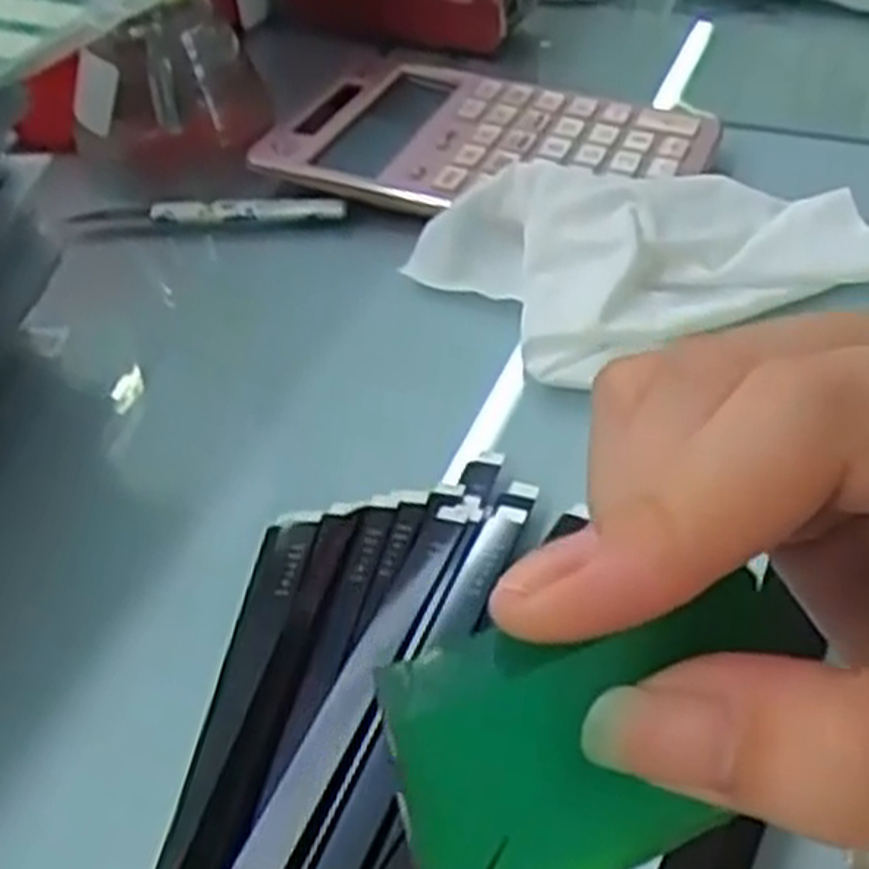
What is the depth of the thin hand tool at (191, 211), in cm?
45.7
